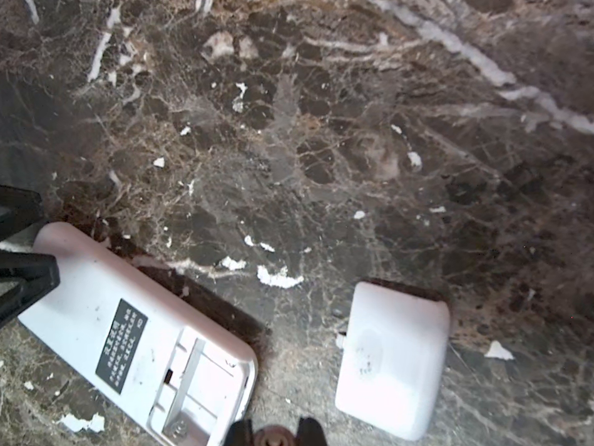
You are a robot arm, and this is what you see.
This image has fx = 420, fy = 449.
The distance between the lens and the point at 542,188 is 15.0 cm.
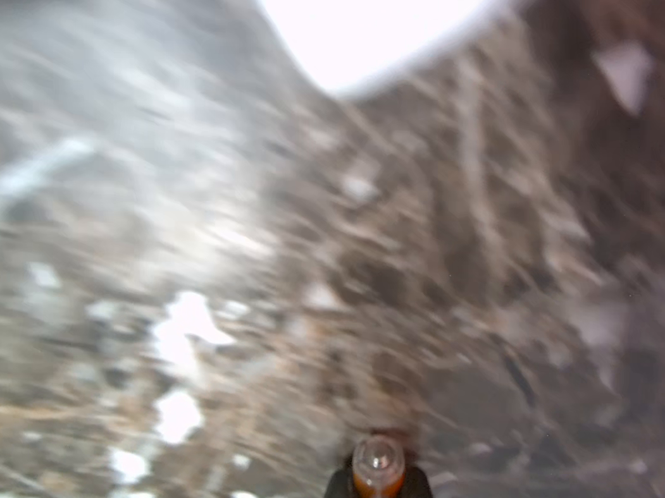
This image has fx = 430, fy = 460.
The distance between the lens and the tabletop at 99,251 is 7.7 cm.
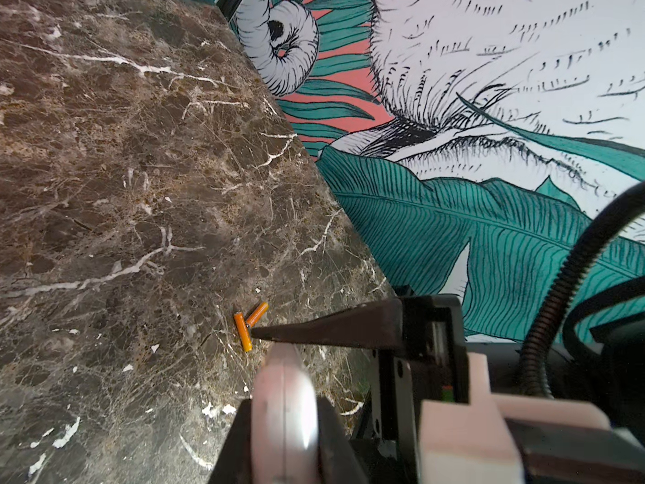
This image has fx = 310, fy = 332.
The distance between the lens and the table at 46,189 is 25.7 cm.
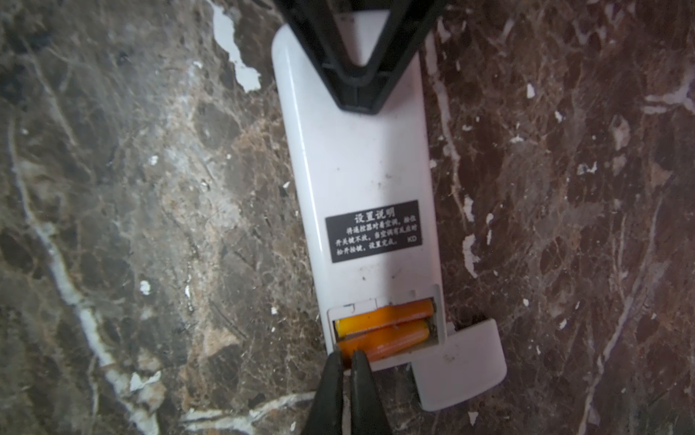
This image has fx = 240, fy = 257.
The distance between the lens and the remote control at 361,169 is 9.1 cm.
